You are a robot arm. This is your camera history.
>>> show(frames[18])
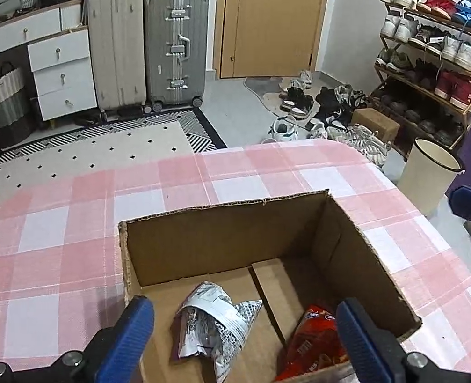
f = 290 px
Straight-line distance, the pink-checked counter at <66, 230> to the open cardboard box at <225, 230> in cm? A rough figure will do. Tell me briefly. About 29 cm.
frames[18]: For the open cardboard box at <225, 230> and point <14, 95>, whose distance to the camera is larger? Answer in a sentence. The farther one is point <14, 95>.
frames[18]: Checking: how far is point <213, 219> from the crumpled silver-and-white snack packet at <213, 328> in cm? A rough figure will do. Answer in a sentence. It's about 12 cm.
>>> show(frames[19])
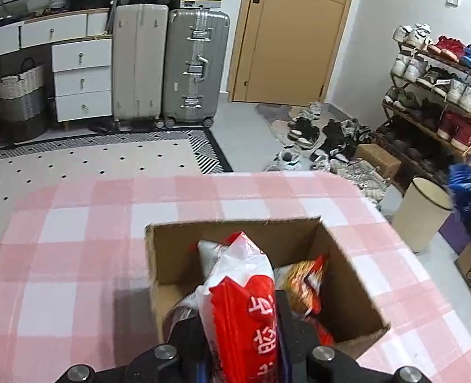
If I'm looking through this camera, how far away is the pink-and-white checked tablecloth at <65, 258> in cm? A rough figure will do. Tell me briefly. 42 cm or so.
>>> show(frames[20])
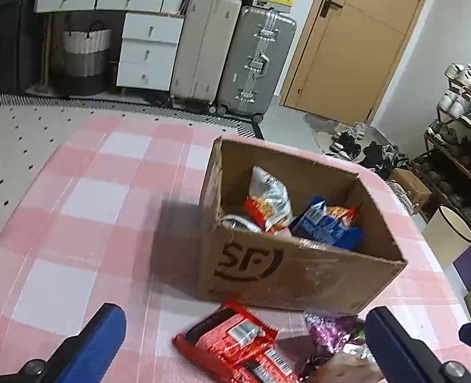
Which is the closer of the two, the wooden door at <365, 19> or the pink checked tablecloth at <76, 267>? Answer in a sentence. The pink checked tablecloth is nearer.
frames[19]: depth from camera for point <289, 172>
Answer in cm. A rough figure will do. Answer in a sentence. That's 78 cm.
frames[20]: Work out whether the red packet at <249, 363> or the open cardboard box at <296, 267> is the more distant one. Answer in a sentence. The open cardboard box is more distant.
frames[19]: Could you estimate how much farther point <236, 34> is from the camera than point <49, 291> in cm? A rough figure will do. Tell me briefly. Close to 244 cm.
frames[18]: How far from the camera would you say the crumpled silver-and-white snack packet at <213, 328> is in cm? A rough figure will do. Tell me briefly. Depth: 28 cm.
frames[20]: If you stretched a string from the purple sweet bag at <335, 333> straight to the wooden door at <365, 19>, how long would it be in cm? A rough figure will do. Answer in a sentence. They're about 351 cm apart.
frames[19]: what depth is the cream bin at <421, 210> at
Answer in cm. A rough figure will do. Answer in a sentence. It's 139 cm away.
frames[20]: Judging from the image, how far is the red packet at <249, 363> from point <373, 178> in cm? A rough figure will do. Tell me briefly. ~73 cm
